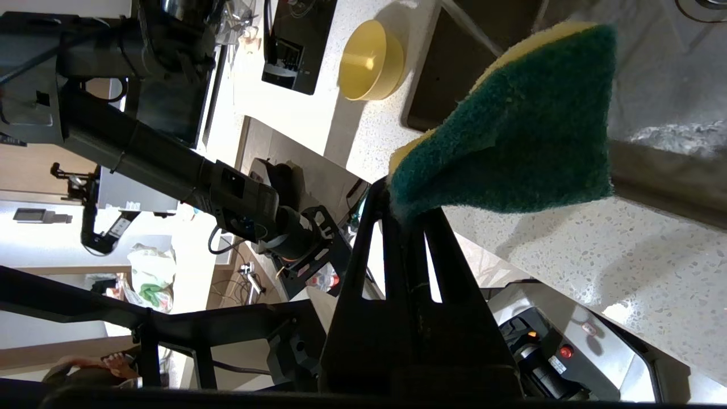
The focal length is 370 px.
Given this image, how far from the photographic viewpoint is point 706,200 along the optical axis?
1.383 feet

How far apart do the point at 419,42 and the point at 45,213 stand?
3.428 m

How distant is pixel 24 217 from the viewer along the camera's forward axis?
274.3 cm

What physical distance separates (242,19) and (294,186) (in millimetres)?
1647

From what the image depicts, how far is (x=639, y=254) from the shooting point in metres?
0.294

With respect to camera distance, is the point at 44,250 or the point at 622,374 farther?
the point at 44,250

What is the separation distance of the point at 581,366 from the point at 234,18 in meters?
1.325

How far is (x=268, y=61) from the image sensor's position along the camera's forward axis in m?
0.953

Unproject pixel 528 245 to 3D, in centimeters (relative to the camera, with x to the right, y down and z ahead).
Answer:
(16.8, 4.1, 37.1)

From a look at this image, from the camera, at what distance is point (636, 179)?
47.2 centimetres

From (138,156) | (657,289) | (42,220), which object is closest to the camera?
(657,289)

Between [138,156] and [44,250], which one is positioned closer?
[138,156]

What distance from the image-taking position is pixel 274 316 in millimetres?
330

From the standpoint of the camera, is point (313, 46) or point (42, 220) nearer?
point (313, 46)

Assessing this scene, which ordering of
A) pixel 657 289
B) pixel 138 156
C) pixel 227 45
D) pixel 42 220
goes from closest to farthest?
pixel 657 289
pixel 138 156
pixel 227 45
pixel 42 220

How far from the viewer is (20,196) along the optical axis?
2.725 meters

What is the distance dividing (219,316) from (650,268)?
1.150 ft

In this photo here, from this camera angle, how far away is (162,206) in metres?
1.784

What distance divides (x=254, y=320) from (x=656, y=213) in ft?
1.132

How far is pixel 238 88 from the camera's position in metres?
1.161

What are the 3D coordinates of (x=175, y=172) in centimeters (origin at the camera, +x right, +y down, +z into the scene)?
(-26.5, -4.5, 51.5)

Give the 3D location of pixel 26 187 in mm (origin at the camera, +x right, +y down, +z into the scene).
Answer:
(-2538, -130, 2735)

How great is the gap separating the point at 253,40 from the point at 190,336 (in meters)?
0.997
